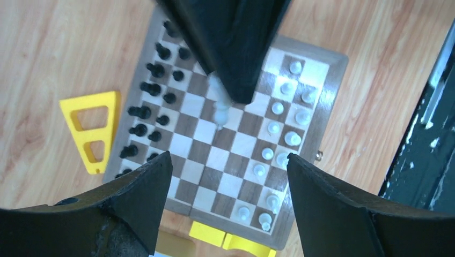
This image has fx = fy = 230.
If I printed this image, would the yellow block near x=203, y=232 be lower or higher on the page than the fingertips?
Lower.
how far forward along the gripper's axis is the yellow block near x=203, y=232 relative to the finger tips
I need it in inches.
0.6 inches.
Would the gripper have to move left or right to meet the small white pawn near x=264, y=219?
Right.
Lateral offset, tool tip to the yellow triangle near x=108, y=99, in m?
Left by 0.190 metres.
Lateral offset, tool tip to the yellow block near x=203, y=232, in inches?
Left by 1.6 inches.
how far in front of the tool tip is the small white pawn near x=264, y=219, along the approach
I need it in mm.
27 millimetres.
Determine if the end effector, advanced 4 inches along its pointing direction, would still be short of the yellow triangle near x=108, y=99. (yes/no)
Yes.
